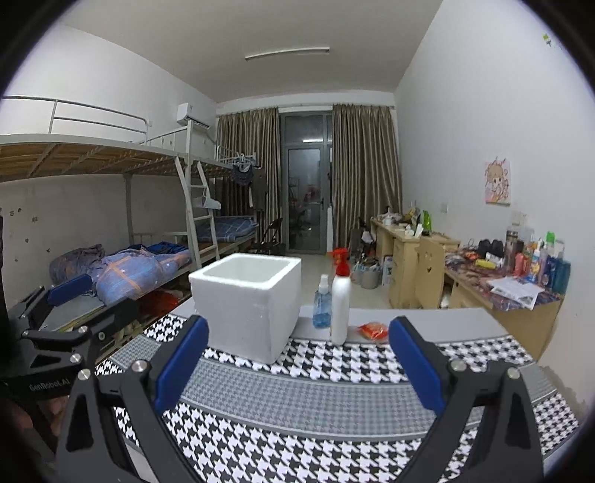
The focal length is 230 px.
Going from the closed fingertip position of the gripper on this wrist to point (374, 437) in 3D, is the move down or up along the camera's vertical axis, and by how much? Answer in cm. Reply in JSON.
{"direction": "down", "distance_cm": 21.1}

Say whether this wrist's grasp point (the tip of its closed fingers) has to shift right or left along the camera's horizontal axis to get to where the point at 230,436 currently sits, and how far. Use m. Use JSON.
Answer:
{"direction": "left", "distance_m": 0.092}

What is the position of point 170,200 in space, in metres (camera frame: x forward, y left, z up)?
(2.866, 1.847, 0.763)

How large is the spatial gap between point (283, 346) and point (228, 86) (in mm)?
4241

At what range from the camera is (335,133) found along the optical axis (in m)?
3.487

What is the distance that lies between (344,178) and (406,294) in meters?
2.453

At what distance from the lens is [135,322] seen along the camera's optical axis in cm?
138.6

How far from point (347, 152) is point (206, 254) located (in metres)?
2.805

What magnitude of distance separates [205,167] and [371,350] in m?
2.739

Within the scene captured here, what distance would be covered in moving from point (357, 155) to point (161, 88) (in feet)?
10.949

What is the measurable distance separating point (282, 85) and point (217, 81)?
1123 mm

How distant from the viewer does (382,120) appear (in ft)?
10.815

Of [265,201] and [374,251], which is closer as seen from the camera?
[374,251]

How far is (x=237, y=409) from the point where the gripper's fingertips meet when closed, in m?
0.263

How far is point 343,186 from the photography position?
3672mm

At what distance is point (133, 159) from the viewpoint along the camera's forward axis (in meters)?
1.487

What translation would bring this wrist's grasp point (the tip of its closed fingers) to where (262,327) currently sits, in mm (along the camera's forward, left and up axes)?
(234, 60, -87)

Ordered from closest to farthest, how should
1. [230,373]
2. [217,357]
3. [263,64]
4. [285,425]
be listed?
[285,425], [230,373], [217,357], [263,64]

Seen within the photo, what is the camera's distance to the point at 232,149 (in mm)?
3831

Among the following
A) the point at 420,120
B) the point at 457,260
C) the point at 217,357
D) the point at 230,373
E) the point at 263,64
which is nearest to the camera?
the point at 230,373

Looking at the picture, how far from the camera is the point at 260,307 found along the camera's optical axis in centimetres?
35.4

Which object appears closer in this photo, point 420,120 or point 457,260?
point 457,260

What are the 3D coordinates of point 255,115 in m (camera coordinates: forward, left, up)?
(3.597, 0.778, 2.537)

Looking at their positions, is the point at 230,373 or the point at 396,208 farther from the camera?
the point at 396,208

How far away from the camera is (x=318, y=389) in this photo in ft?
1.062

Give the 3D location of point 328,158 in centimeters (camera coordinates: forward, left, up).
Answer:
(376.0, -53.9, 167.9)

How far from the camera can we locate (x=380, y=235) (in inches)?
109.26
